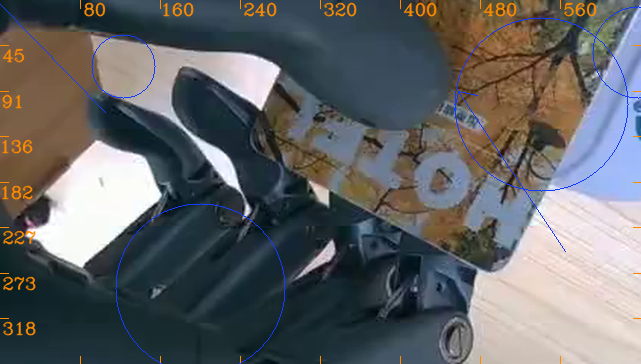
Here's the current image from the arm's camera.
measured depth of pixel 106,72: 0.293 m
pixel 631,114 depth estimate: 0.116 m
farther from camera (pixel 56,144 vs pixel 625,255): pixel 56,144
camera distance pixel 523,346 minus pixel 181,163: 0.101 m
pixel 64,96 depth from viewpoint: 0.284 m
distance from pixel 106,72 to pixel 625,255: 0.221 m
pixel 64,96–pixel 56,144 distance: 0.026 m
